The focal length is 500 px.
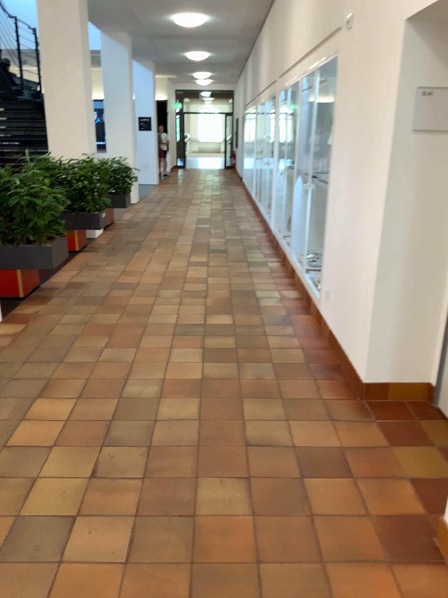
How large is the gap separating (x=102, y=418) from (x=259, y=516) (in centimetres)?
112

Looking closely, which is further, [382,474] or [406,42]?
[406,42]

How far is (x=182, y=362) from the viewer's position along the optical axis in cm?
353

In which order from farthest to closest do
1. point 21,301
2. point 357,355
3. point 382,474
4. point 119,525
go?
point 21,301 → point 357,355 → point 382,474 → point 119,525

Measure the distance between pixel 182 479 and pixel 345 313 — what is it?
1.72 meters

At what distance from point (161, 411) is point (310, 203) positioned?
278 cm

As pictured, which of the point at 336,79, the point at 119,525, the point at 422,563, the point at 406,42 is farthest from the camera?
the point at 336,79

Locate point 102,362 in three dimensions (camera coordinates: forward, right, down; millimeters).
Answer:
(3498, -850, 491)

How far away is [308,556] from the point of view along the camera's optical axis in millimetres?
1924

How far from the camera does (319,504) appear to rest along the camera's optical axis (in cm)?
220

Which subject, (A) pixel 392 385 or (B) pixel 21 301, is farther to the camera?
(B) pixel 21 301

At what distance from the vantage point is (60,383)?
3195 millimetres

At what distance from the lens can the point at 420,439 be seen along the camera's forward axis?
8.73 ft

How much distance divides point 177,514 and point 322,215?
309cm

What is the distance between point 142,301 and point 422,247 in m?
2.77

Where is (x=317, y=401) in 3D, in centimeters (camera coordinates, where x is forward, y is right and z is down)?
(304, 58, 67)

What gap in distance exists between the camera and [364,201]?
9.79 feet

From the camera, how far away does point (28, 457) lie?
2.48 metres

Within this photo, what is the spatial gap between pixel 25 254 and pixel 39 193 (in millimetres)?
593

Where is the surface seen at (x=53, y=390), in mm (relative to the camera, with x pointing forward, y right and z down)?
(3107, -1062, 612)

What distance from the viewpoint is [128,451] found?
255 centimetres

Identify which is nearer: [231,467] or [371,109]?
[231,467]

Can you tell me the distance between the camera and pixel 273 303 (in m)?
4.80
